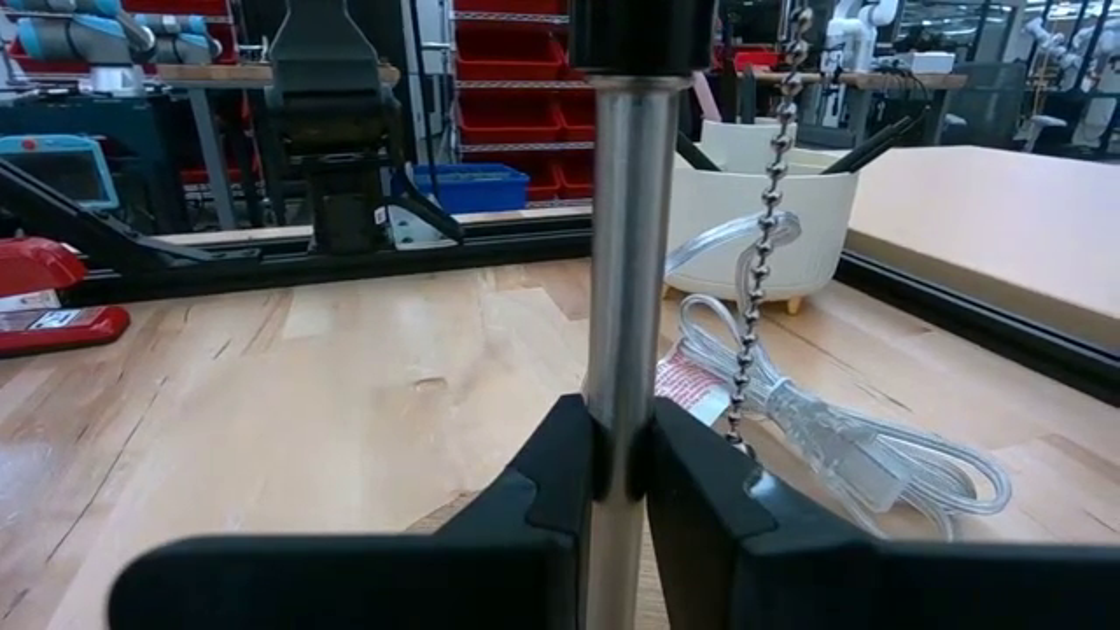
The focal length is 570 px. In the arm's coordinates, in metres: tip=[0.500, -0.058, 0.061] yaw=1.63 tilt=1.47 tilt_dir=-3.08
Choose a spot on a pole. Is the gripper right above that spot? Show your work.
Pole: pixel (625, 263)
Where the gripper would land: below the picture
Offset right in the picture: about -0.002 m
Offset up in the picture: about -0.012 m (measured in the arm's xy plane; from this camera angle, the point appears above the landing spot)
Picture right, in the arm's axes = (cos(yaw), sin(yaw)) = (cos(1.63), sin(1.63)) = (-0.059, 0.998)
Picture up, in the arm's axes = (-sin(yaw), cos(yaw)) = (-0.998, -0.059)
Move = offset right * picture right + offset up * picture up = -0.002 * (-0.059, 0.998) + (-0.012) * (-0.998, -0.059) = (0.012, -0.001) m
New position = tip + move = (0.500, -0.058) + (0.012, -0.001) = (0.512, -0.059) m
Length of the move = sqrt(0.012^2 + (-0.001)^2) = 0.012 m
Lined up (within 0.02 m)? 0.012 < 0.02, so yes
